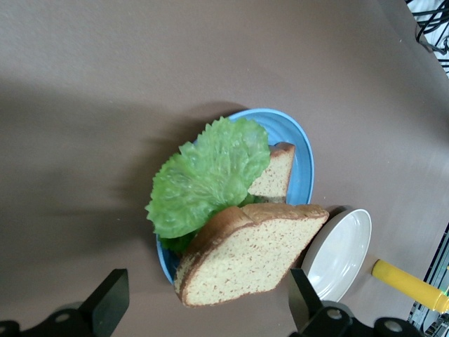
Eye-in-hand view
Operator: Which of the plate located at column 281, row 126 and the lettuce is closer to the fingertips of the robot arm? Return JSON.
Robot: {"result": "lettuce"}
